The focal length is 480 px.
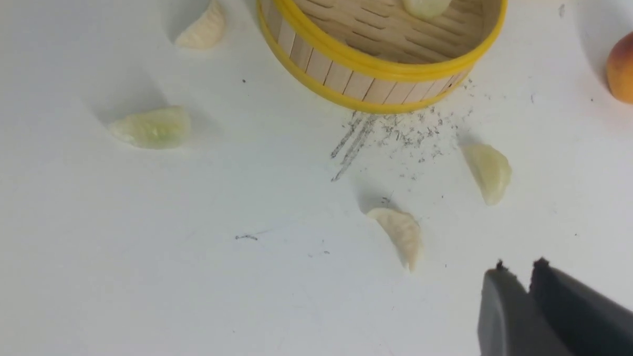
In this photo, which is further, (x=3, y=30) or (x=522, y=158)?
(x=522, y=158)

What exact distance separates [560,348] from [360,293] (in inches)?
11.91

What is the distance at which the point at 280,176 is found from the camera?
0.40 meters

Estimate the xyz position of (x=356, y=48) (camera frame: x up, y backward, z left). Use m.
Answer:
(0.112, -0.411, -0.034)

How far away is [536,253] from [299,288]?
21.7 cm

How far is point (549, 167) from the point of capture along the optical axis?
459 millimetres

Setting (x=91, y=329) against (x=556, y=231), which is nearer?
(x=91, y=329)

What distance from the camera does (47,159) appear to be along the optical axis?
0.36m

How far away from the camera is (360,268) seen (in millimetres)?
382

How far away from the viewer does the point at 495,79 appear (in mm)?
484

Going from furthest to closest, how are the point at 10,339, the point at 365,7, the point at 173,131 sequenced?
the point at 365,7 → the point at 173,131 → the point at 10,339

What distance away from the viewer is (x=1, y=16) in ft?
1.29

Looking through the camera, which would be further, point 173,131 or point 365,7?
point 365,7

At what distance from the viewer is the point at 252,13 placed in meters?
0.45

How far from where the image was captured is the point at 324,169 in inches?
15.98

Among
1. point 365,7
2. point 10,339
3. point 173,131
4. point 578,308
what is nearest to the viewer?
point 578,308

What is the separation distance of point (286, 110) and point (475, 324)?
0.786 feet

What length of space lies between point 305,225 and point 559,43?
1.180 feet

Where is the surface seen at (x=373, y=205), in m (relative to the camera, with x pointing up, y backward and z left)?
(-0.024, -0.404, -0.049)

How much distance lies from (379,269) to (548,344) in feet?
1.01

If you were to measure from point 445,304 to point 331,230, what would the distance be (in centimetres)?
11.0

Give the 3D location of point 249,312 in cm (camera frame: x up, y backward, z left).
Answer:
(-9.9, -35.1, 5.0)

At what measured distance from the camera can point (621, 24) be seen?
55.5 cm
